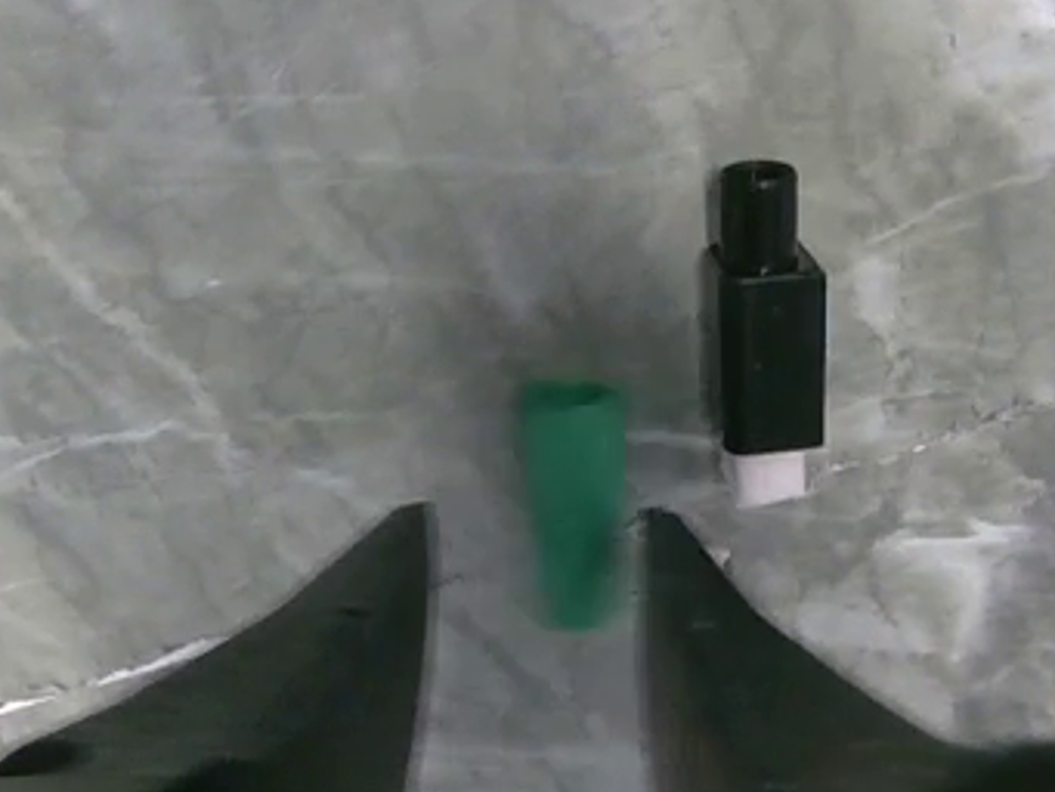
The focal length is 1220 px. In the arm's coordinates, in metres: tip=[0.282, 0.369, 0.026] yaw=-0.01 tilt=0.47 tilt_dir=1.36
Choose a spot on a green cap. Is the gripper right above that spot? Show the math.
Green cap: pixel (573, 422)
Where the gripper would land: (527, 508)
Offset right in the image ≈ 0.006 m
Offset up in the image ≈ 0.014 m
Image right, in the arm's axes = (cos(yaw), sin(yaw)) = (cos(-0.01), sin(-0.01)) = (1.000, -0.010)
Image up, in the arm's axes = (-sin(yaw), cos(yaw)) = (0.010, 1.000)
Move = offset right × image right + offset up × image up = 0.006 × (1.000, -0.010) + 0.014 × (0.010, 1.000) = (0.006, 0.014) m
Goal = tip + move = (0.282, 0.369) + (0.006, 0.014) = (0.288, 0.383) m
Distance to move = √(0.006² + 0.014²) = 0.015 m
Lined up (within 0.02 m)? 0.015 < 0.02, so yes
